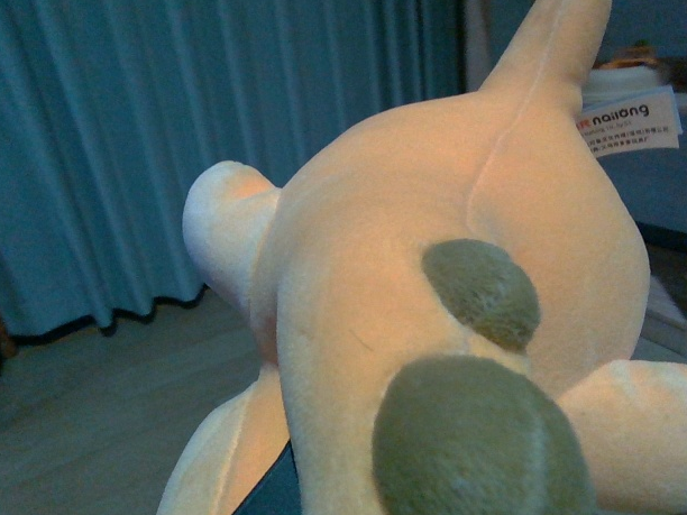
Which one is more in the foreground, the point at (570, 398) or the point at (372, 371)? The point at (372, 371).
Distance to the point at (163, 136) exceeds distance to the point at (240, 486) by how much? 97.8 centimetres.
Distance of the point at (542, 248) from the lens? 11.2 centimetres.
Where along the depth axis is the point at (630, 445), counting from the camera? 10.3 centimetres.
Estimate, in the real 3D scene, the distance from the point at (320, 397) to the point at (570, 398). 7.8 centimetres.
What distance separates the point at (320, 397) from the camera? 6.6 centimetres.
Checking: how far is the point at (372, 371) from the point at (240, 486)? 5.5 centimetres.
